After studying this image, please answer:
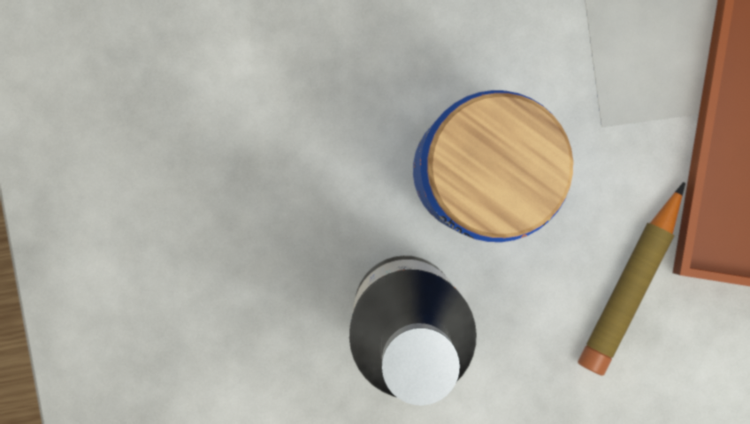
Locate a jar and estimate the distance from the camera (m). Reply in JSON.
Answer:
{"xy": [493, 166], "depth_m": 0.532}

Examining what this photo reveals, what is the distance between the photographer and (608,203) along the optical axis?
26.50 inches

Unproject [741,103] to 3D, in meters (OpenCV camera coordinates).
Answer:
(0.214, -0.063, 0.668)

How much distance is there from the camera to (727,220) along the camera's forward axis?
0.669 metres

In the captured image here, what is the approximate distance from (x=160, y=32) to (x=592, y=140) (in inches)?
10.31

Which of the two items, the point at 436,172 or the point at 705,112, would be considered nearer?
the point at 436,172

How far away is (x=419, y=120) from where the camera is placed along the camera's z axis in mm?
672

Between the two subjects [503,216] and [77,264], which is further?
[77,264]

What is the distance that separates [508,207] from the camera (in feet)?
1.746

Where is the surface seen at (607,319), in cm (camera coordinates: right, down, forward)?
(13.4, 6.2, 65.9)

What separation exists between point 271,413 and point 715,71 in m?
0.326

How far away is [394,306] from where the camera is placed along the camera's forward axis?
1.659 feet

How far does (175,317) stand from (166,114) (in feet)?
0.394

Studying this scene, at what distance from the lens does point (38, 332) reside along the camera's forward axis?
2.213ft

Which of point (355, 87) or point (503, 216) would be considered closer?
point (503, 216)

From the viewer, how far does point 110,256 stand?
67.4cm

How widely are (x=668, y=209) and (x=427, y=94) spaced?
0.155 metres

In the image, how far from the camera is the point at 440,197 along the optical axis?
1.746 feet
